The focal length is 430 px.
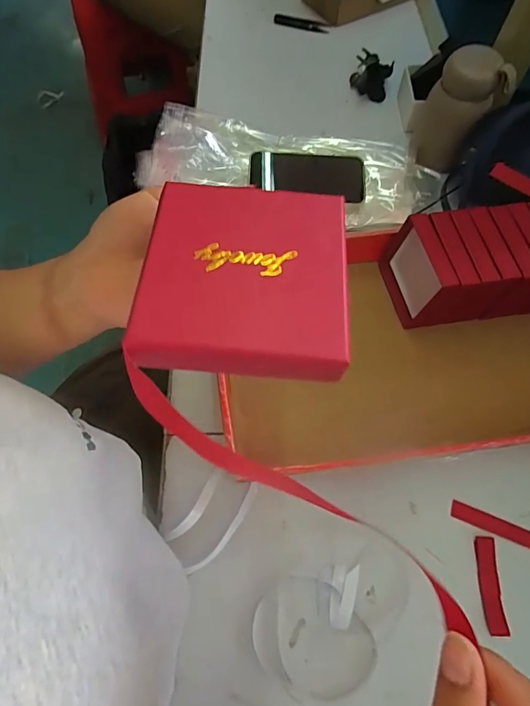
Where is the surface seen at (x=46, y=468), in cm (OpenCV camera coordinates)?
(-11.2, 5.8, 22.9)

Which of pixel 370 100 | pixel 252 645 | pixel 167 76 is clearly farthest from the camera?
pixel 167 76

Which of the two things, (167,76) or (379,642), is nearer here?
(379,642)

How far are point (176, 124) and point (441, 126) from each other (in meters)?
0.356

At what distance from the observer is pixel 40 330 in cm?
26.4

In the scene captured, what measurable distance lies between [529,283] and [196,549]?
404 mm

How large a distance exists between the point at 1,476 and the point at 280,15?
2.866 feet

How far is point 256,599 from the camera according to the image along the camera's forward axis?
389mm

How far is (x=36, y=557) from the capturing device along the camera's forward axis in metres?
0.207

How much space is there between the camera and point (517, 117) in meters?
0.447

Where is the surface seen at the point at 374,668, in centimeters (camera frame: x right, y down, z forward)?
(8.9, 25.2, 37.6)

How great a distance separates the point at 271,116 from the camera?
0.777 metres

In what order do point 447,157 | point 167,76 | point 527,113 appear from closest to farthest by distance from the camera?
point 527,113, point 447,157, point 167,76

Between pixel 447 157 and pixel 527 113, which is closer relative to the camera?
pixel 527 113

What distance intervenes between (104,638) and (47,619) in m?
0.033

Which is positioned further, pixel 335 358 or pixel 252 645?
pixel 252 645

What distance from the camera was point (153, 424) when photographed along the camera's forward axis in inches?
22.13

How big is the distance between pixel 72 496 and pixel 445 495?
33.7 cm

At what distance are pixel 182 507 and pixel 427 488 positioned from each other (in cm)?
23.1

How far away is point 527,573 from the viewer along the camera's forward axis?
1.305ft

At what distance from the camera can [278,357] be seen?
17.0cm

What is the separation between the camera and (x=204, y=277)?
0.180 m

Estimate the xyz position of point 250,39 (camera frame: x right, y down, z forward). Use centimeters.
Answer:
(-2.7, -59.0, 74.5)
